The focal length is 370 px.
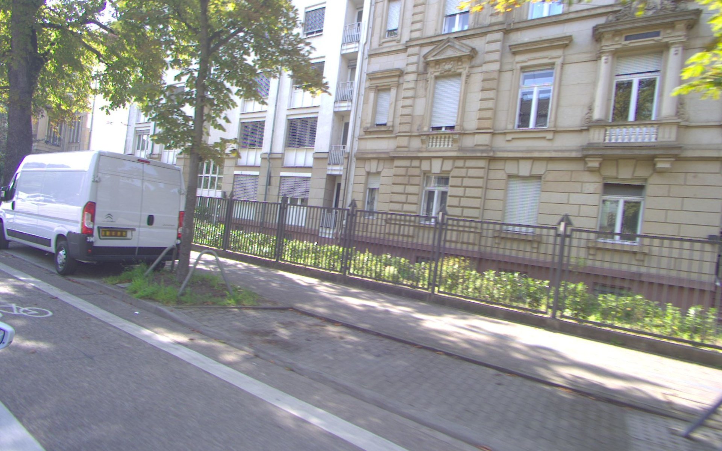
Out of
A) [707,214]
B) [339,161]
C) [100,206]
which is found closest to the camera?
[100,206]

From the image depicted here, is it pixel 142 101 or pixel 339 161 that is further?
pixel 339 161

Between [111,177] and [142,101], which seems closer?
[142,101]

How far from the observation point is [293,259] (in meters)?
11.6

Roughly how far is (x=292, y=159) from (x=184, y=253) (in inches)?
519

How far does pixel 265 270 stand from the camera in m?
10.6

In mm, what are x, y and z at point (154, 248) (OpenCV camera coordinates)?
(-4551, 273, 8109)

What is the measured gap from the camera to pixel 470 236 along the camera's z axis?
13936 millimetres

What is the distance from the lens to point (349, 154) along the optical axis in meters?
17.4

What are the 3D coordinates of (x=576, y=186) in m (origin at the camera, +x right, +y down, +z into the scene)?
(7.14, -1.57, 12.39)

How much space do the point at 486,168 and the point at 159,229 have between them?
1096 cm

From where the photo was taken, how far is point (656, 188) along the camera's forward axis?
1126cm

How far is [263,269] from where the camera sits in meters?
10.9

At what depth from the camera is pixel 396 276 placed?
9.68 meters

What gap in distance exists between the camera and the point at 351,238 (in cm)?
1006

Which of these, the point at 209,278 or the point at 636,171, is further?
the point at 636,171

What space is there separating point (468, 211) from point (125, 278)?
1113 centimetres

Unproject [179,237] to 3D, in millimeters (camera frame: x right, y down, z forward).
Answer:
(-4256, 48, 8604)

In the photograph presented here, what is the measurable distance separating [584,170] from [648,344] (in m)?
7.46

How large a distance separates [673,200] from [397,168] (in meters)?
9.24

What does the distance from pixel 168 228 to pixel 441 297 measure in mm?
6321

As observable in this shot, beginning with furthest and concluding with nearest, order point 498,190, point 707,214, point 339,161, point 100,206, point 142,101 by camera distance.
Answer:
point 339,161 → point 498,190 → point 707,214 → point 100,206 → point 142,101

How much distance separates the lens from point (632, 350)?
6.35m
